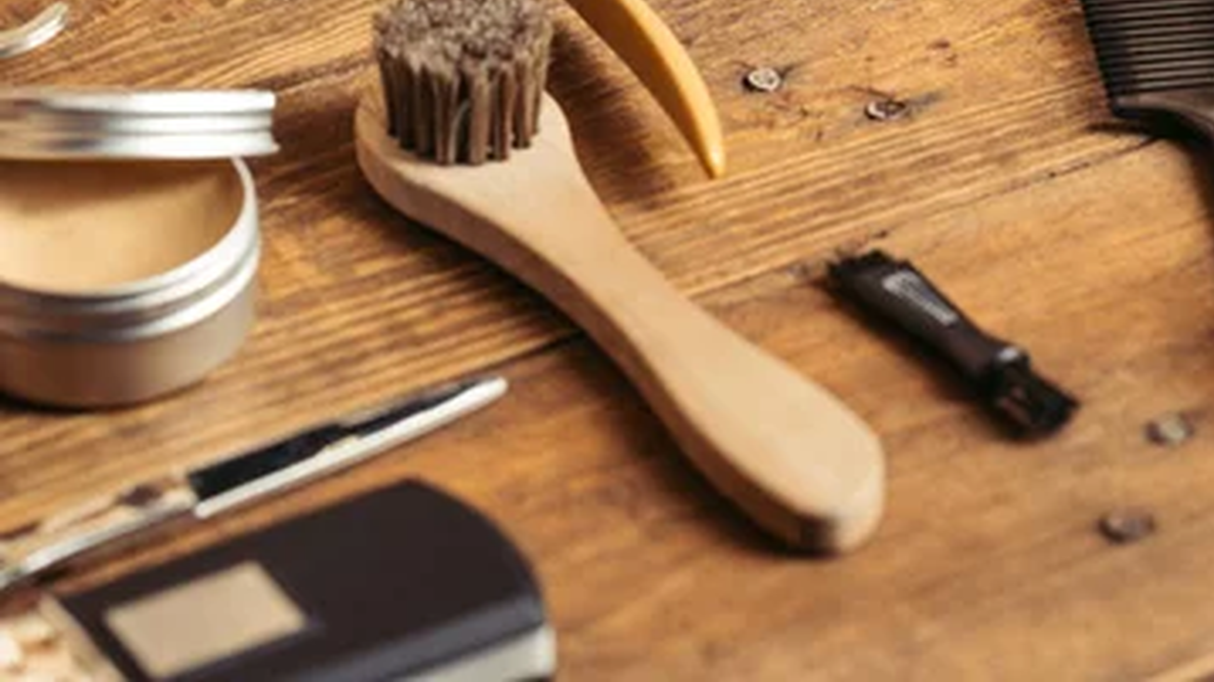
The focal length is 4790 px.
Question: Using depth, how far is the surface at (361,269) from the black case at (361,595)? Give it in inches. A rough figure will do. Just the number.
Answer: 4

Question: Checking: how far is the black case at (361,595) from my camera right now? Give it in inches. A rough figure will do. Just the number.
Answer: 32

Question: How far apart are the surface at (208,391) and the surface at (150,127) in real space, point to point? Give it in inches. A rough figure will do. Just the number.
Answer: 2

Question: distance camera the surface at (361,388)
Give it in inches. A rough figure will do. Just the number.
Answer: 35

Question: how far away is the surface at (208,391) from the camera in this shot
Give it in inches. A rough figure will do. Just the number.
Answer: 35

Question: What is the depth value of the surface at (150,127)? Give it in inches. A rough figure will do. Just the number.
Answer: 35

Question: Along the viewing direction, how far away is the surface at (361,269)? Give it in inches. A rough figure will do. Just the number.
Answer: 36

